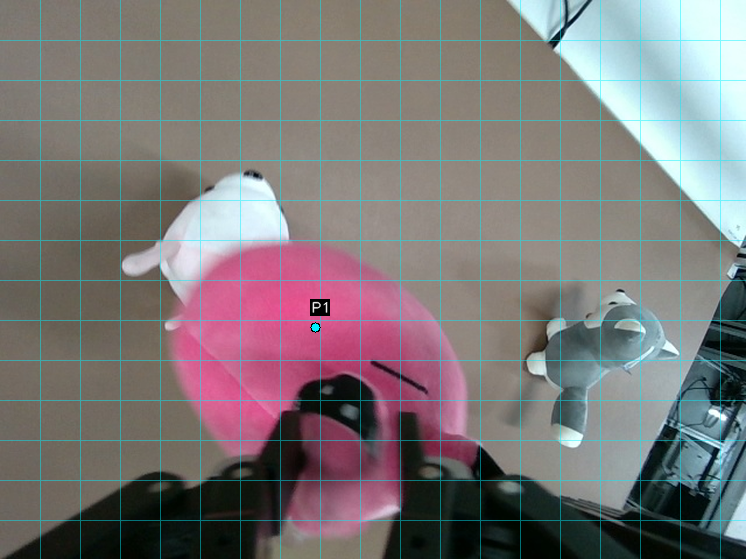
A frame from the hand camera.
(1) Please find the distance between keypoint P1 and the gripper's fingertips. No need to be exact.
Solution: Something like 5 centimetres.
